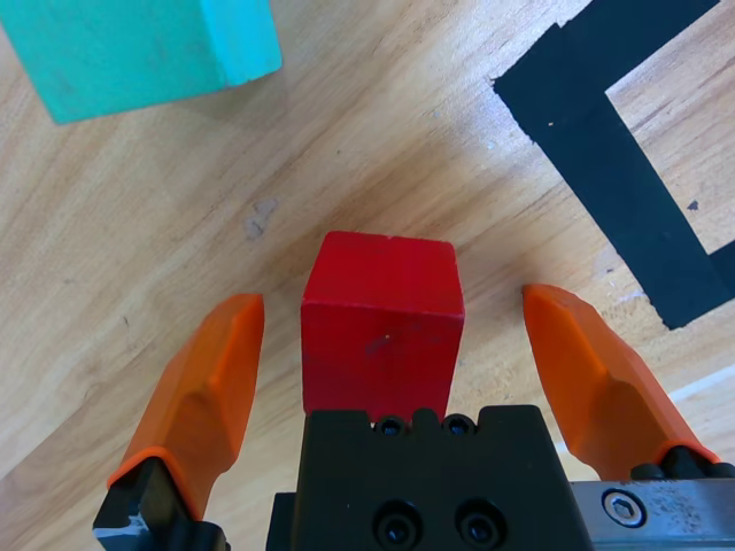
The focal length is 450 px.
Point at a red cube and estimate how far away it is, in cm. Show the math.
Pixel: (381, 316)
Edge pixels: (301, 320), (461, 334)
Apparent size = sqrt((461 - 301)^2 + (334 - 320)^2) = 161 px
Physical size: about 3.8 cm
Depth = focal length * physical size / apparent size = 450 * 3.8 / 161 = 10.6 cm
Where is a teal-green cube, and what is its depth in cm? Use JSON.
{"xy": [138, 45], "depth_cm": 8.1}
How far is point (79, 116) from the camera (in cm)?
9.0
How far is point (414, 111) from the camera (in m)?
0.12
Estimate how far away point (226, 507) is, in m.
0.23
